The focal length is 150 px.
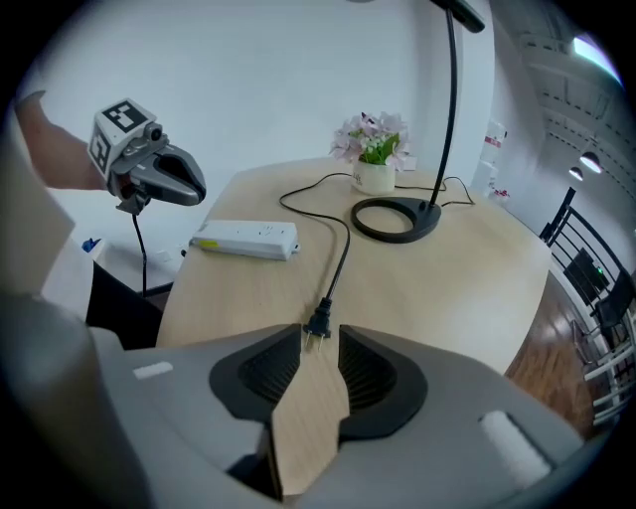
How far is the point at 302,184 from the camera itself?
1.481 ft

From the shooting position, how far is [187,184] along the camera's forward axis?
0.489ft

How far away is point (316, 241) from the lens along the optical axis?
0.252 meters

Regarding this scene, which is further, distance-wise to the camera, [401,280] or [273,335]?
[401,280]

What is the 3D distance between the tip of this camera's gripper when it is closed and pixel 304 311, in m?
0.063

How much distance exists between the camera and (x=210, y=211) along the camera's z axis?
14.82 inches

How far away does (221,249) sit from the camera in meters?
0.233

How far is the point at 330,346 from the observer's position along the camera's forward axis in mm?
138

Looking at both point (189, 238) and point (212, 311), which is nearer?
point (212, 311)

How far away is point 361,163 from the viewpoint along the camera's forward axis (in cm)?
33.4

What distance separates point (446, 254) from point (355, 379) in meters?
0.253

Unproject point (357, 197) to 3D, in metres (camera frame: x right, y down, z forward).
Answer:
(0.097, -0.142, 0.366)

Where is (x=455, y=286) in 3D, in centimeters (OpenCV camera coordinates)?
(20.0, 5.0, 17.2)

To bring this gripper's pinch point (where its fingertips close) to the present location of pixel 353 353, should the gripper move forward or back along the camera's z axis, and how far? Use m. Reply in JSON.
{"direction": "back", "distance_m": 0.022}

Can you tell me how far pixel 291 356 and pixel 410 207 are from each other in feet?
1.118

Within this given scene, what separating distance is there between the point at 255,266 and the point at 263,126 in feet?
2.493

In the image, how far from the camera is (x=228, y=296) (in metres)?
0.181

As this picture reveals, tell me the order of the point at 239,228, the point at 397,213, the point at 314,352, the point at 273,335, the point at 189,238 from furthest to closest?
1. the point at 189,238
2. the point at 397,213
3. the point at 239,228
4. the point at 314,352
5. the point at 273,335

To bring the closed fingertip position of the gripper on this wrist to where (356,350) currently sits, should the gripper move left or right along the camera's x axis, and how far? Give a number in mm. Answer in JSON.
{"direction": "right", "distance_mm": 30}

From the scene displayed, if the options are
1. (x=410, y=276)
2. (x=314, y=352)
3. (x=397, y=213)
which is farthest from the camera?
(x=397, y=213)

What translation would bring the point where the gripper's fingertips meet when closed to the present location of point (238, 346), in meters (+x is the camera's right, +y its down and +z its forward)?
(-0.032, -0.008, -0.046)

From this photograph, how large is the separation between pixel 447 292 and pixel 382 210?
21.2cm

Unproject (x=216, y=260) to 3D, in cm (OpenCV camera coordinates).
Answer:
(-17.8, 1.5, 22.8)

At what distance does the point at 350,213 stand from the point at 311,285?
0.192 meters

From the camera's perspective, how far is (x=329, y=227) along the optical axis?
27.9cm

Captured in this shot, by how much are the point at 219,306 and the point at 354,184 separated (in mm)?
420

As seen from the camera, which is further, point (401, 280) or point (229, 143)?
point (229, 143)
